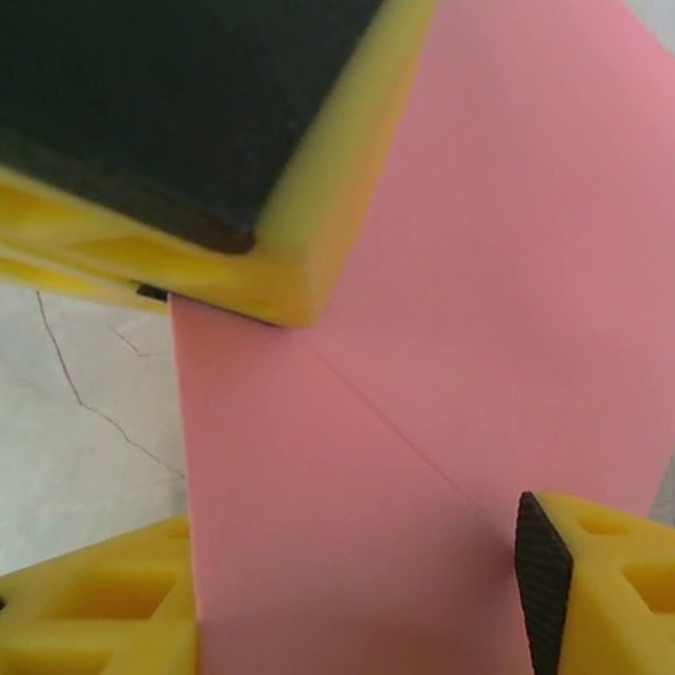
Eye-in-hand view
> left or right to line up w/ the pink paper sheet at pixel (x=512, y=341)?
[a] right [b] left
[a]
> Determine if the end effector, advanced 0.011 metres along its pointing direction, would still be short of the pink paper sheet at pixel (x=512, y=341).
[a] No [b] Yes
[b]
